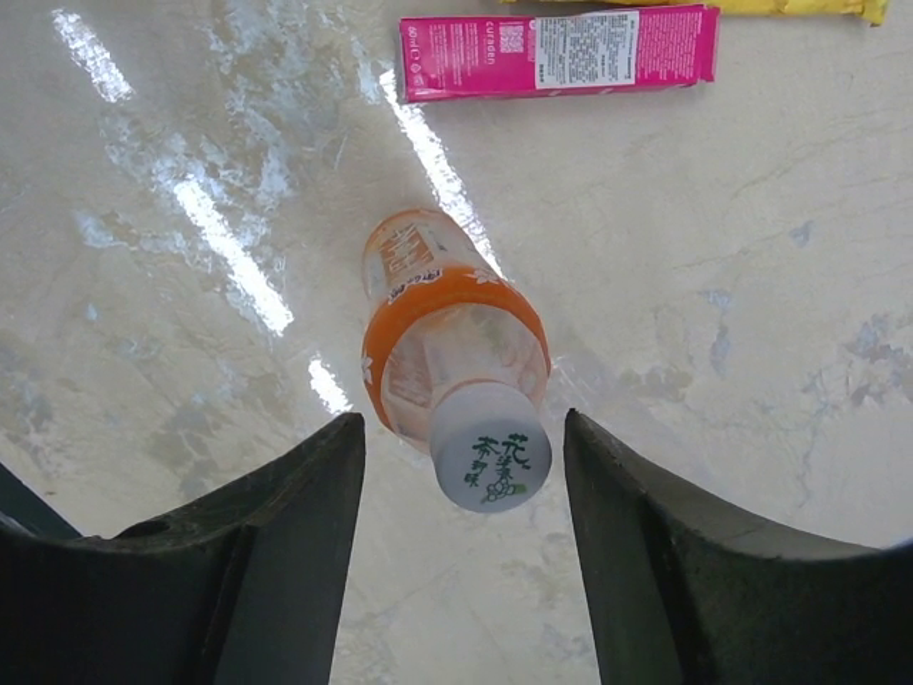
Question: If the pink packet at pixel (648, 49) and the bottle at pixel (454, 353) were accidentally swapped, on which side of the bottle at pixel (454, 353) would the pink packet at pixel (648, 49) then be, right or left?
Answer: Left

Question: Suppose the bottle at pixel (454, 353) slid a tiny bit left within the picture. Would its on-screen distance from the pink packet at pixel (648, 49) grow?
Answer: Yes

